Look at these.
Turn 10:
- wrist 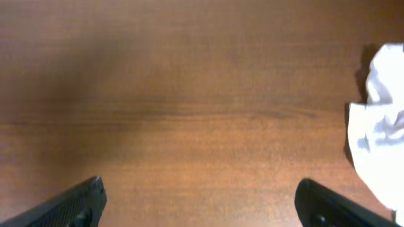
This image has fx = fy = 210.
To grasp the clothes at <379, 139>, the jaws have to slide right.
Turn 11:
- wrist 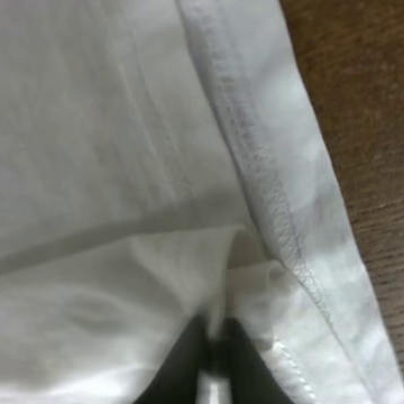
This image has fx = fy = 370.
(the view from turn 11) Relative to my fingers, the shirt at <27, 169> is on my left.
